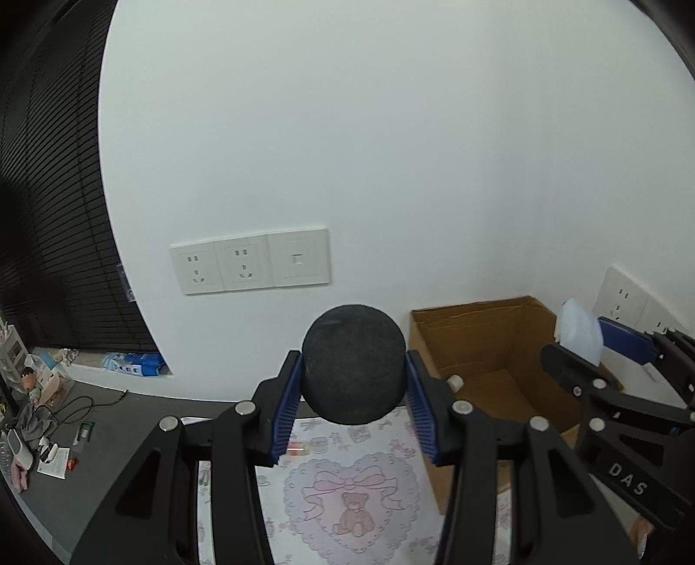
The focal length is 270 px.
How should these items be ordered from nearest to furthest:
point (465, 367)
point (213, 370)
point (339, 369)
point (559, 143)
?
point (339, 369), point (559, 143), point (213, 370), point (465, 367)

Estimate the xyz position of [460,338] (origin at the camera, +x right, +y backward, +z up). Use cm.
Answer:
(20.4, -47.8, -9.9)

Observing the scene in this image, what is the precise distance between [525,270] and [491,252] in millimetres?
99

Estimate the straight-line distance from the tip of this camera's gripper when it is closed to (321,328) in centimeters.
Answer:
3.1

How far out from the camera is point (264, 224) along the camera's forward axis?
1.145 feet

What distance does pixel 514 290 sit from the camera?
452 millimetres

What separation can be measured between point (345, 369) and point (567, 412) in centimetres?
50.5

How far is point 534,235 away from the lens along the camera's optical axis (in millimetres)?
398

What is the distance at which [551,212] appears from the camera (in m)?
0.362

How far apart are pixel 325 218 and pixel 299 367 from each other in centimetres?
28.2

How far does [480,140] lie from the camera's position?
12.41 inches

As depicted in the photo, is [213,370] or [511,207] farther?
[213,370]

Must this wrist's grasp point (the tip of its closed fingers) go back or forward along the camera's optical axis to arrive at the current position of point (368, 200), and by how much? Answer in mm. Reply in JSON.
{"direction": "forward", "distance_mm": 219}

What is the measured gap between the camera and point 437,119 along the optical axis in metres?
0.298

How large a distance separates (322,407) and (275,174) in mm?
307

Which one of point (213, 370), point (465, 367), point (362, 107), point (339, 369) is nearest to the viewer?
point (339, 369)

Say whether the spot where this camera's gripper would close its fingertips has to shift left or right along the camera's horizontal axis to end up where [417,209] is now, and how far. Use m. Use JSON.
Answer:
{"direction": "right", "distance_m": 0.090}

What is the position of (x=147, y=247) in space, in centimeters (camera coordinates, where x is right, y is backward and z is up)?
(-33.4, -33.4, 6.4)

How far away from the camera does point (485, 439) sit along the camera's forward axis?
0.189ft

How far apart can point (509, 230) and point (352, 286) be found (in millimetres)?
283

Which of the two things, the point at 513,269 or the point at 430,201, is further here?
the point at 513,269

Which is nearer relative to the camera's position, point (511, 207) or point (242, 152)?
point (242, 152)

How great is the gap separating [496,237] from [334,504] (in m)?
0.517

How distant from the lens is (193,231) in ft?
1.107

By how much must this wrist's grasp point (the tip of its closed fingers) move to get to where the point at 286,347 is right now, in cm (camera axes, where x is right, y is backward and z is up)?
(-12.0, -32.7, -7.3)

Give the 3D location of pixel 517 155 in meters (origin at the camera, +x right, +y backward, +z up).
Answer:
(0.259, -0.327, 0.208)

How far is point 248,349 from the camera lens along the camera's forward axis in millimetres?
452
